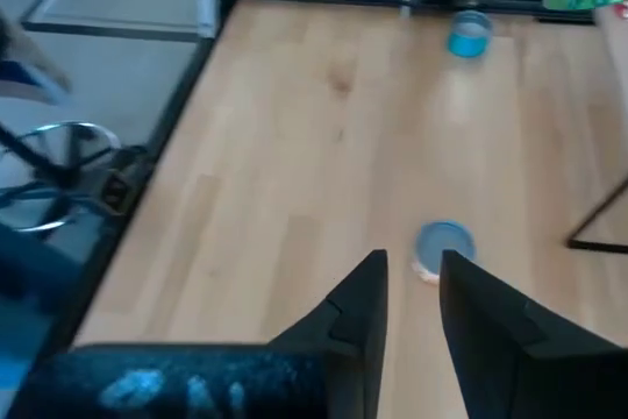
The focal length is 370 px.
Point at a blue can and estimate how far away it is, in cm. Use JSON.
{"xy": [471, 33], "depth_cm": 56.2}
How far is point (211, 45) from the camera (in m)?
0.611
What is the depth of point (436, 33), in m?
0.609
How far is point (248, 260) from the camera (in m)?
0.424
